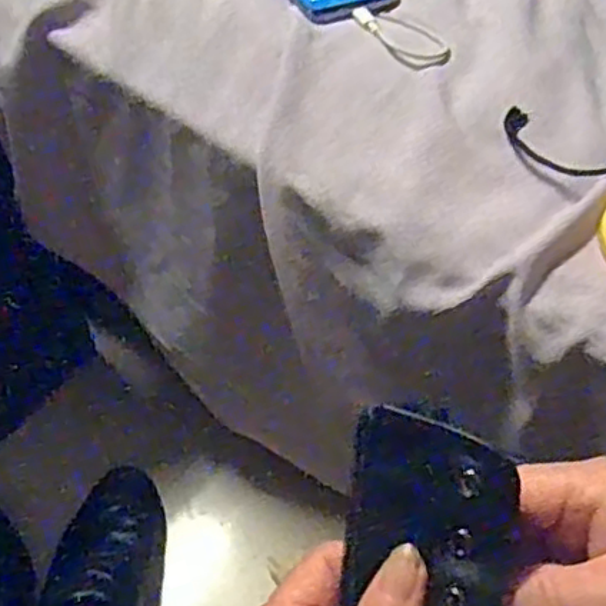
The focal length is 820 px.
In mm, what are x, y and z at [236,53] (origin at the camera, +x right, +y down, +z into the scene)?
(-44, -165, 539)

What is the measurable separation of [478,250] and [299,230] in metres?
0.121

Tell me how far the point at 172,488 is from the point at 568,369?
21.15 inches

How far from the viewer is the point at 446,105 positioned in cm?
50.5

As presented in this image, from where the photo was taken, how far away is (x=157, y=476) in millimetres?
879

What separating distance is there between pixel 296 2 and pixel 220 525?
0.549m

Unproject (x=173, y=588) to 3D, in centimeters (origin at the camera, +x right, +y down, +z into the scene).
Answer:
(-13.2, 29.1, 83.5)

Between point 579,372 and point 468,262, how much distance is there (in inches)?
3.35

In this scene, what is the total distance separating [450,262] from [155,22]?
26.6cm

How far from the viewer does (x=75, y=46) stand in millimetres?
573

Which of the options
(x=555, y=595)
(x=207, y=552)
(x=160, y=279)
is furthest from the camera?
(x=207, y=552)

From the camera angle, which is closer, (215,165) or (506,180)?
(506,180)

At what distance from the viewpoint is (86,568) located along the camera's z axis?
79.1 centimetres

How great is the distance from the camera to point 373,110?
509mm

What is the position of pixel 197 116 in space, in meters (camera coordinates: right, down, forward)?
(-0.069, -0.122, 0.536)

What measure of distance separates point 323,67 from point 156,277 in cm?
25.6

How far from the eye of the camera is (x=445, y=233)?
1.550 feet

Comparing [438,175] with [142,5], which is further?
[142,5]

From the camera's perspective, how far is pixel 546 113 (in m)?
0.490

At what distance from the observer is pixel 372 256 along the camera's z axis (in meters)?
0.498

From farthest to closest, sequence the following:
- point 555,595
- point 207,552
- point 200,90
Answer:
point 207,552 > point 200,90 > point 555,595

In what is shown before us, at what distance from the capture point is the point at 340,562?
11.34 inches
